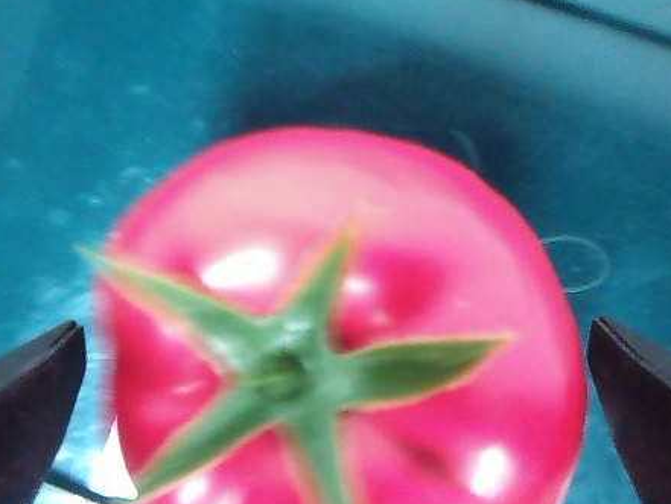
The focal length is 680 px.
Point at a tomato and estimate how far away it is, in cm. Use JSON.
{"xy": [343, 331], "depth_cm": 9.2}
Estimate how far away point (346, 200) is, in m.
0.094
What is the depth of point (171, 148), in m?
0.156
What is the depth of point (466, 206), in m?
0.096
